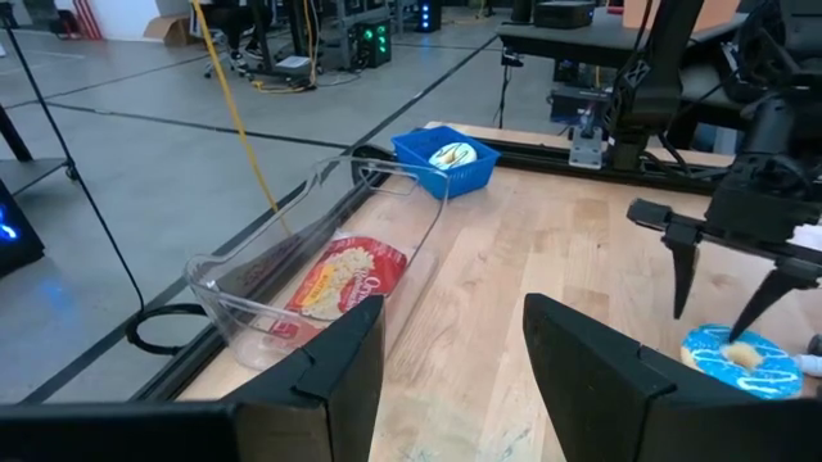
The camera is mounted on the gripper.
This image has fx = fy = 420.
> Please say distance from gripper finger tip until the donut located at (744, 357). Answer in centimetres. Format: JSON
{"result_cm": 36.6}
